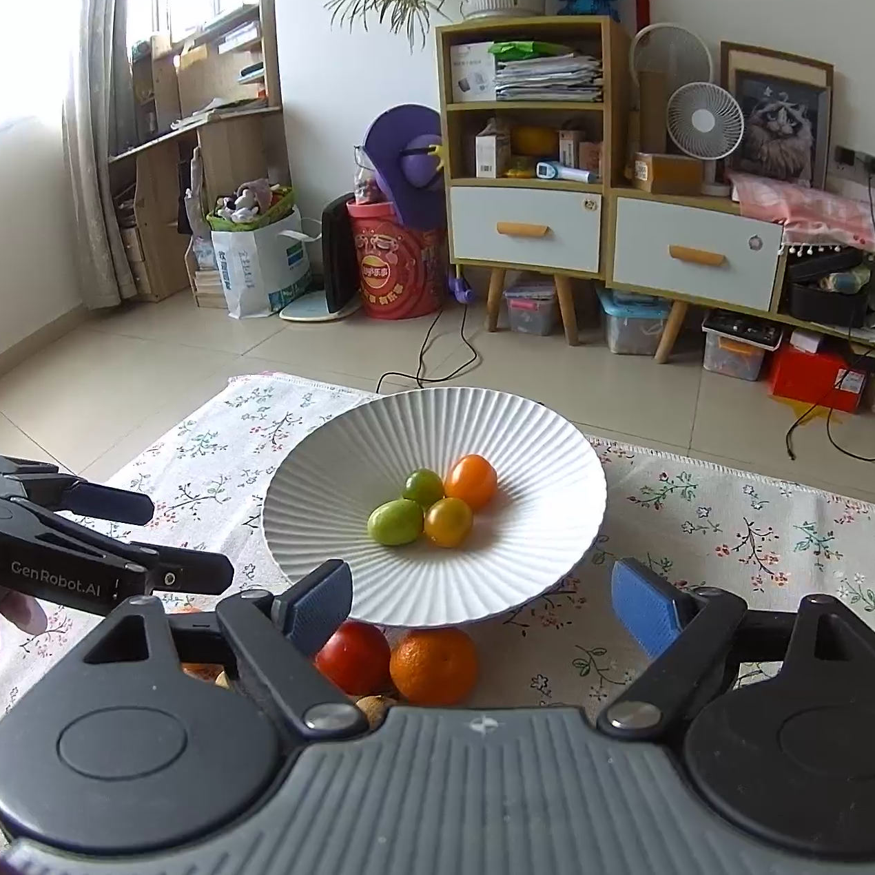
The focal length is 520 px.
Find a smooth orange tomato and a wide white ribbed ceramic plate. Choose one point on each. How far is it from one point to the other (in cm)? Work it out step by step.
Smooth orange tomato: pixel (472, 478), depth ≈ 31.8 cm
Wide white ribbed ceramic plate: pixel (541, 521), depth ≈ 29.9 cm
Difference in the image plane ≈ 4.8 cm
Depth difference = 31.8 - 29.9 = 1.9 cm
Distance = √(difference in the image plane² + depth difference²) = √(4.8² + 1.9²) = 5.2 cm
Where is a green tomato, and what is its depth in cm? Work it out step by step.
Pixel: (395, 521)
Edge pixels: (368, 522), (422, 522)
Apparent span = 422 - 368 = 54 px
True span ≈ 3.3 cm
Depth = focal length · true span / apparent span = 520 · 3.3 / 54 = 31.8 cm
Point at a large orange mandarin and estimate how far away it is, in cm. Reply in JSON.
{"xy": [434, 665], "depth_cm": 21.6}
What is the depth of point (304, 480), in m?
0.32
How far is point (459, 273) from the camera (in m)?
1.27
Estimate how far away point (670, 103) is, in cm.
87.7
